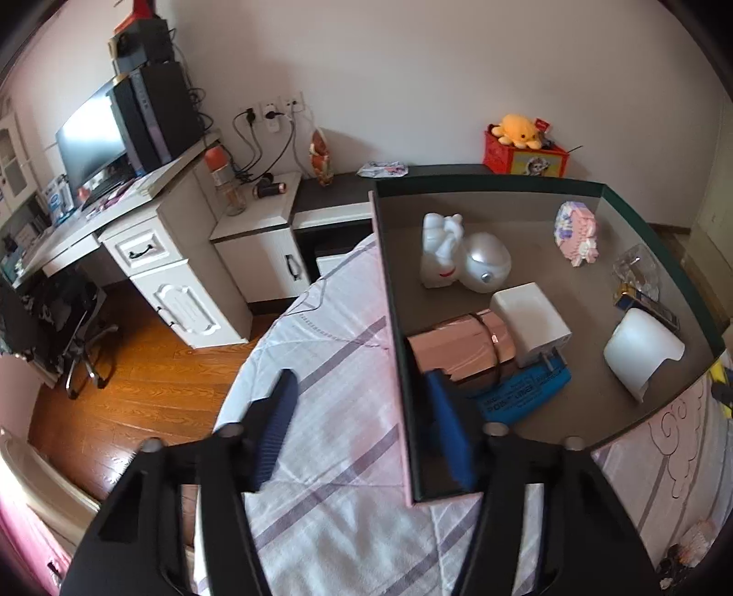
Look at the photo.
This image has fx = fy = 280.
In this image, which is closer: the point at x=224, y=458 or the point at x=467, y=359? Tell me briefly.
The point at x=224, y=458.
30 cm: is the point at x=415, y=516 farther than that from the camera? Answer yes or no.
no
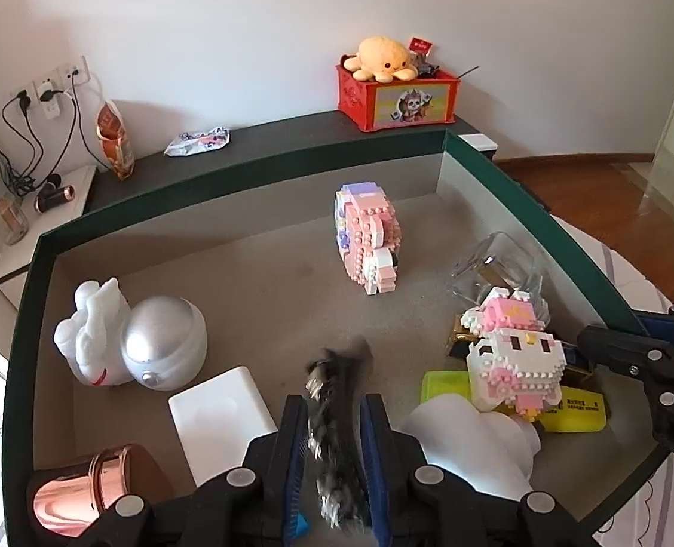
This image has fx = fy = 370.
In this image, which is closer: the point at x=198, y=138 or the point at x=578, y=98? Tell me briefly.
The point at x=198, y=138.
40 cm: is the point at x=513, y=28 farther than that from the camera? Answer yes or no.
yes
